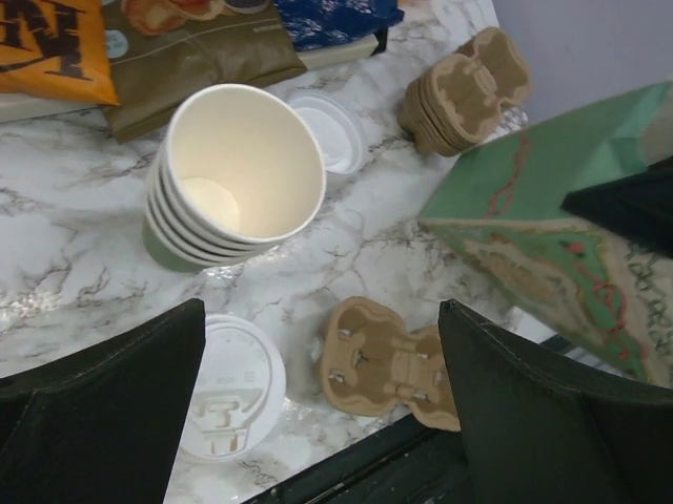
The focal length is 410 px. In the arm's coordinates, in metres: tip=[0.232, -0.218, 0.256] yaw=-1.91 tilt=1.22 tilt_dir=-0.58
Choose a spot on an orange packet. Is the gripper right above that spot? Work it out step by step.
Orange packet: at (47, 47)
Going straight down, the gripper lands at: (220, 334)
Gap right in the image ≈ -0.118 m
Gap up in the image ≈ 0.191 m
Image right, in the arm's axes = (cos(yaw), sin(yaw)) = (cos(-1.91), sin(-1.91)) = (-0.333, -0.943)
Image up, in the arm's axes = (-sin(yaw), cos(yaw)) = (0.943, -0.333)
Move = gap right × image right + gap up × image up = -0.118 × (-0.333, -0.943) + 0.191 × (0.943, -0.333) = (0.219, 0.048) m
New position = tip + move = (0.232, -0.218) + (0.219, 0.048) = (0.451, -0.170) m
Distance to move = √(0.219² + 0.048²) = 0.224 m
Lined up (within 0.02 m)? 0.224 ≥ 0.02, so no
